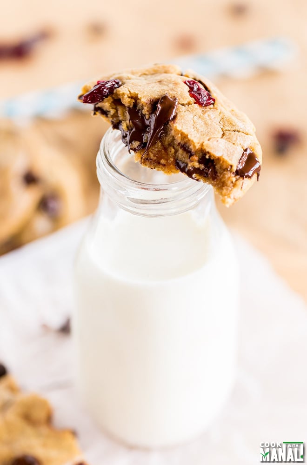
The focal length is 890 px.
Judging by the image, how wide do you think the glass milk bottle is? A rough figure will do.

Something like 7 centimetres.

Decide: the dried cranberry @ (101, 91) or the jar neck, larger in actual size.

my pick is the jar neck

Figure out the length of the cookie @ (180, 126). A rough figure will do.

It comes to about 7 centimetres.

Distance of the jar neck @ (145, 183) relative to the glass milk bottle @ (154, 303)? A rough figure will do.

Approximately 5 centimetres.

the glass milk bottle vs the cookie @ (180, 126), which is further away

The glass milk bottle is deeper.

